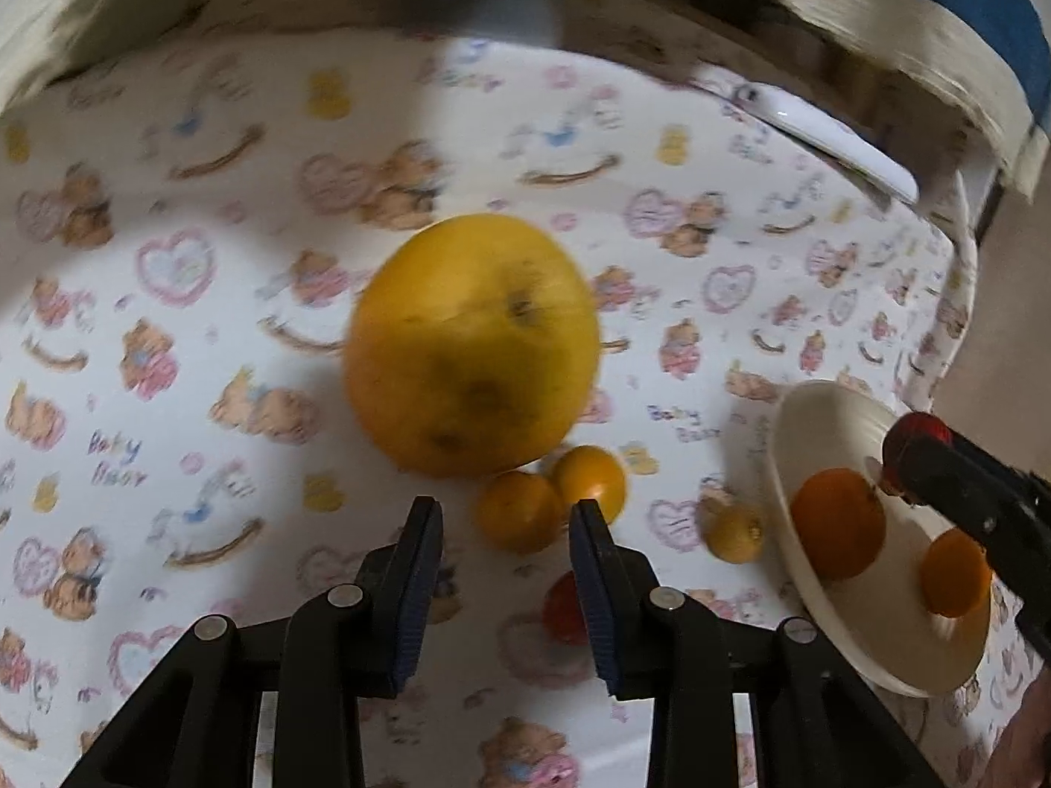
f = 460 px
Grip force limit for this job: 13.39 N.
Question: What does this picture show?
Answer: A black gripper is over a white cloth printed with teddy bears, with a big yellow fruit, several small round fruits and a pale bowl holding orange items.

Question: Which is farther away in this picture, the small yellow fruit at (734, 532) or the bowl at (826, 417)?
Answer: The bowl lies farther out.

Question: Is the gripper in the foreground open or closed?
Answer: Open.

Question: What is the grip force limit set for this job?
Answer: 13.39 N.

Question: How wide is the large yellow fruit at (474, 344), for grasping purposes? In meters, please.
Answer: 0.082 metres, roughly.

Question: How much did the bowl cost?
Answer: Can't tell from the photo.

